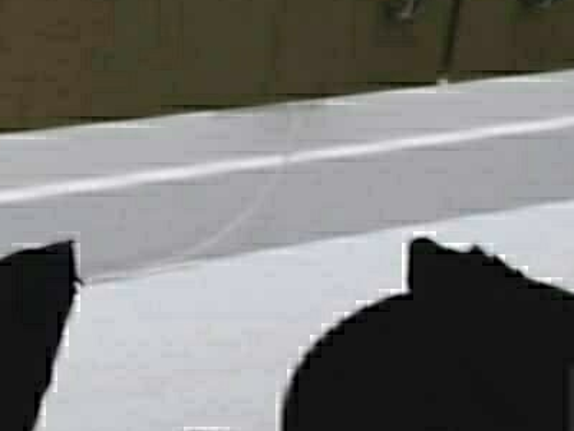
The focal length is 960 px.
### From where this photo was taken, how far away is the spot at [204, 92] (inches)?
17.7 inches

### Is the separation between the spot at [408, 40] and the camera under 10 inches?
nope

### For the spot at [458, 29] and the spot at [46, 214], which is farther from the camera?
the spot at [46, 214]

### Depth difference? the spot at [495, 198] vs. the spot at [382, 59]. In inches, please.
17.4 inches

### What's the camera's distance to the spot at [204, 210] (inches)?
31.7 inches

### Q: distance between the spot at [204, 210] and the spot at [408, 40] (inches)?
14.3 inches

